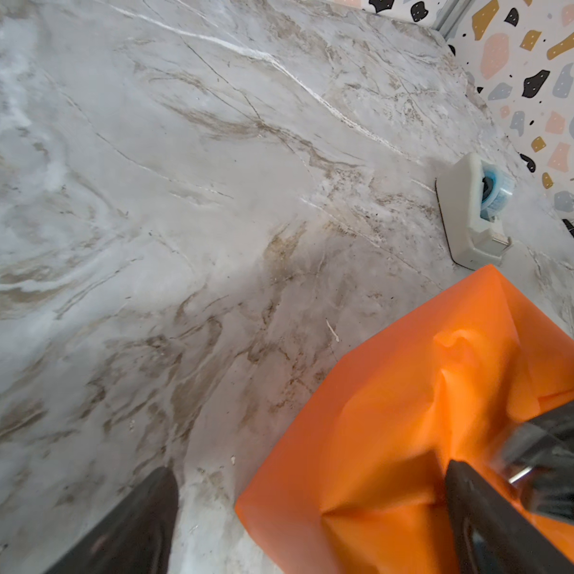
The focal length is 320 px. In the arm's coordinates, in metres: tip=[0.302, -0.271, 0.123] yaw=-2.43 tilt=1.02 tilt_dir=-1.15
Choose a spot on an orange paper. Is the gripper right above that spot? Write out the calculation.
Orange paper: pixel (422, 399)
Where the gripper would land: (313, 481)
Offset right in the image ≈ 0.030 m
Offset up in the image ≈ 0.021 m
Image right, in the arm's axes = (cos(yaw), sin(yaw)) = (cos(-2.43), sin(-2.43)) = (-0.757, -0.653)
Image up, in the arm's axes = (-sin(yaw), cos(yaw)) = (0.653, -0.757)
Move = offset right * image right + offset up * image up = 0.030 * (-0.757, -0.653) + 0.021 * (0.653, -0.757) = (-0.009, -0.035) m
Goal = tip + move = (0.302, -0.271) + (-0.009, -0.035) = (0.293, -0.306) m
Distance to move = sqrt((-0.009)^2 + (-0.035)^2) = 0.036 m
Lined up (within 0.02 m)? 0.036 >= 0.02, so no
